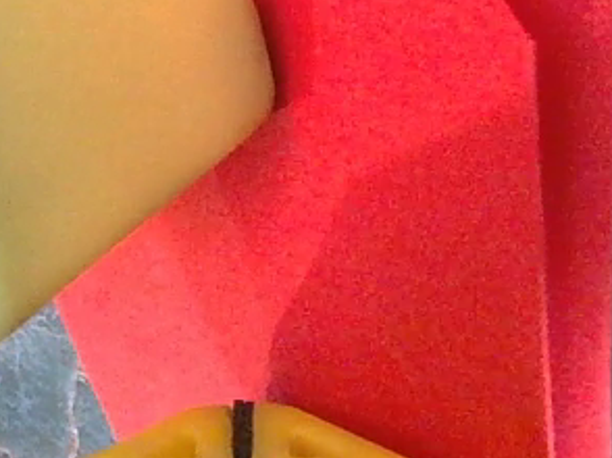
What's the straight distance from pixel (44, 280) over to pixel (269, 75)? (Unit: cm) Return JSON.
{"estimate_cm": 3}
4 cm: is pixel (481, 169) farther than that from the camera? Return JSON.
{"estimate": true}
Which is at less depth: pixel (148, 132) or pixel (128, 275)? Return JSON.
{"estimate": "pixel (148, 132)"}
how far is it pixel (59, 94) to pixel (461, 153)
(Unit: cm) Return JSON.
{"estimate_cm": 4}
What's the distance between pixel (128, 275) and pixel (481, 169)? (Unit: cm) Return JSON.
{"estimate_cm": 6}
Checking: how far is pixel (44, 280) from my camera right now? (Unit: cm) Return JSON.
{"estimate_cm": 7}
